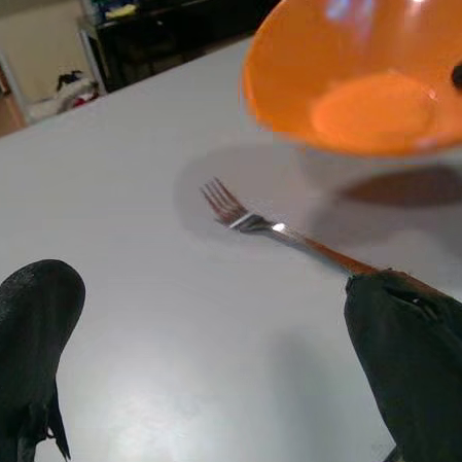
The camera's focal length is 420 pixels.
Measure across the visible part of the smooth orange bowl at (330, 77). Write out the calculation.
Actual size ≈ 14.0 cm
Opposite edges: (243, 77), (450, 77)
Size in pixels = 450 − 243 = 207 px
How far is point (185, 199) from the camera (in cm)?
38.0
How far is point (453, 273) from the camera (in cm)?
24.9
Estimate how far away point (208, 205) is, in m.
0.364
